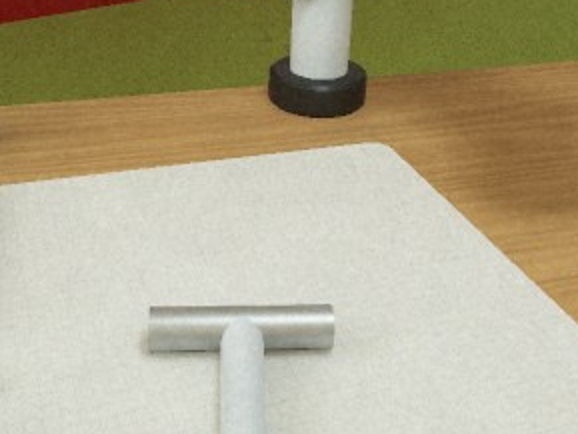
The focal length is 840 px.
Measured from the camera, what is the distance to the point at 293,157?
0.756 metres

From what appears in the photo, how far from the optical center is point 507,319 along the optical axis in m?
0.560

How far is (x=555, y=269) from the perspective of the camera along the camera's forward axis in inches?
24.23

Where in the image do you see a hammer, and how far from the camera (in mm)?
[245, 431], 429 mm

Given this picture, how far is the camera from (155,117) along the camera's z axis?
0.819 meters

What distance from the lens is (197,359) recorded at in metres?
0.513

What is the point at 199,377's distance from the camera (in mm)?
500
